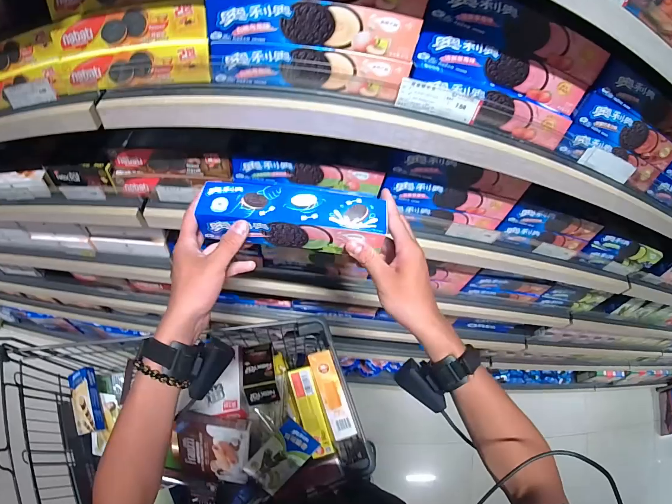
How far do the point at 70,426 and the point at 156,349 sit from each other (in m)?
0.588

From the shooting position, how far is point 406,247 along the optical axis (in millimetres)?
382

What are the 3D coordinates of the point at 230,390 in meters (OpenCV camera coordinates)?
(-0.223, 0.288, 0.707)

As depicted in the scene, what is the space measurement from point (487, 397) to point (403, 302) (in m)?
0.137

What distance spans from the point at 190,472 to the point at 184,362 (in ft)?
1.659

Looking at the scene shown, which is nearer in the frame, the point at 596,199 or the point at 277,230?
the point at 277,230

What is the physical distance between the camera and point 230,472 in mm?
647

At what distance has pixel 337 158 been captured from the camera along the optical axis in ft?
1.575

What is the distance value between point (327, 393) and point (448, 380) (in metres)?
0.424

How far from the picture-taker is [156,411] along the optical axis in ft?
0.967

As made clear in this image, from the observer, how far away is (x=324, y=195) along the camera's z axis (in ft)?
1.318

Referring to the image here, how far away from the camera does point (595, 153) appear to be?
39.1 centimetres

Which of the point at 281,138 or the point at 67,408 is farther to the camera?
the point at 67,408

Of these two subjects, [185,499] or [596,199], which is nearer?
[596,199]

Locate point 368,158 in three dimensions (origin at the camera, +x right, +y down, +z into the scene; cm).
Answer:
(4.4, -12.7, 48.5)

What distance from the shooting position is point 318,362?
29.37 inches

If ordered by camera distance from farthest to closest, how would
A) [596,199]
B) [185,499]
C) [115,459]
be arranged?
[185,499]
[596,199]
[115,459]

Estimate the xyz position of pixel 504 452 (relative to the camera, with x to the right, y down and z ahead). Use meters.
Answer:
(0.182, 0.205, 0.313)

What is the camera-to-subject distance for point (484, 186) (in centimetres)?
49.1

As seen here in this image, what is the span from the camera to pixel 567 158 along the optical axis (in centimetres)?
40.6

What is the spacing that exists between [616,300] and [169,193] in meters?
1.079

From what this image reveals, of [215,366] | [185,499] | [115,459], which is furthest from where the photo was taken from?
[185,499]

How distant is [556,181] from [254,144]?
15.85 inches
